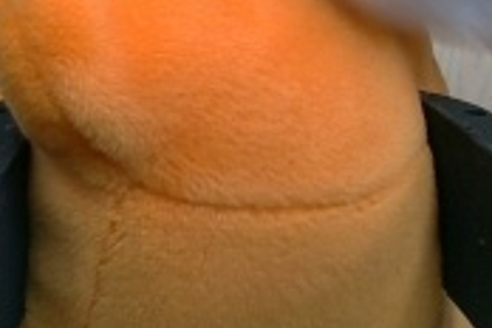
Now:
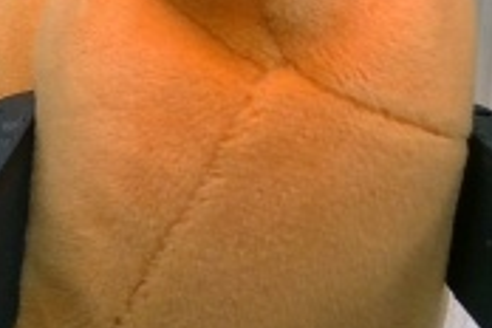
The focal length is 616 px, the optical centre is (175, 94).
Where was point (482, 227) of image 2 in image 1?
on the gripper
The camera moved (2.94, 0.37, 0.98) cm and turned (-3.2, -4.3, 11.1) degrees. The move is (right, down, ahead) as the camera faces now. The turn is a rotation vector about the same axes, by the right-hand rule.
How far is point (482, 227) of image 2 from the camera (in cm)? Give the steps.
Same point in image 1: it moves with the camera, so can't triangulate
Estimated depth: about 8.0 cm
